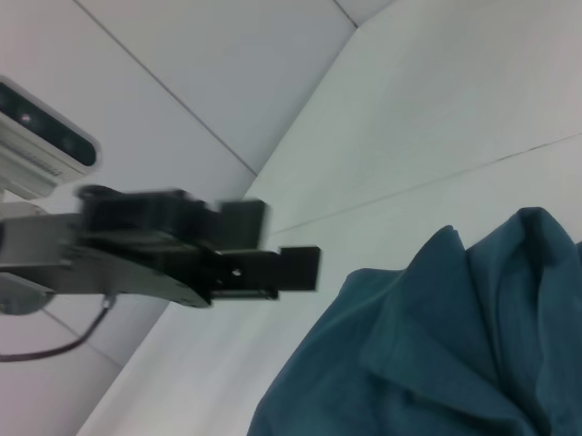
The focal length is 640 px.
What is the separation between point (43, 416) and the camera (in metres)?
0.906

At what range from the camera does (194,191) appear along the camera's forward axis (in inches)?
42.30

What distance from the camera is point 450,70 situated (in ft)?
2.566

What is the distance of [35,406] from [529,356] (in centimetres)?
77.0

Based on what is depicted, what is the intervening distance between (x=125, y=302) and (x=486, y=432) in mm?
748

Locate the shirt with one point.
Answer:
(443, 390)

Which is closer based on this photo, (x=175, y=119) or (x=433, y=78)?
(x=433, y=78)

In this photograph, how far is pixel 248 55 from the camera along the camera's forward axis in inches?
45.76

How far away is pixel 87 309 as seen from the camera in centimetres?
95.7

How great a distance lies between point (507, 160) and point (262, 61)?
0.718 m

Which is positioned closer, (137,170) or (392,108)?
(392,108)

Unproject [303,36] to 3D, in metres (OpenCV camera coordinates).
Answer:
(0.024, -0.348, 1.233)

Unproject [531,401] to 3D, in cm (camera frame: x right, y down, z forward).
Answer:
(11.9, 9.1, 32.1)

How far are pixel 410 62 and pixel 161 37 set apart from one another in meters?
0.427

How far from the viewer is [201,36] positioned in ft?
3.660

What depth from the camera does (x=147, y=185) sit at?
40.63 inches

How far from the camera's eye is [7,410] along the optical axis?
882 millimetres

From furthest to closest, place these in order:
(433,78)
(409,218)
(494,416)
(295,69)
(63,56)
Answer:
(295,69)
(63,56)
(433,78)
(409,218)
(494,416)
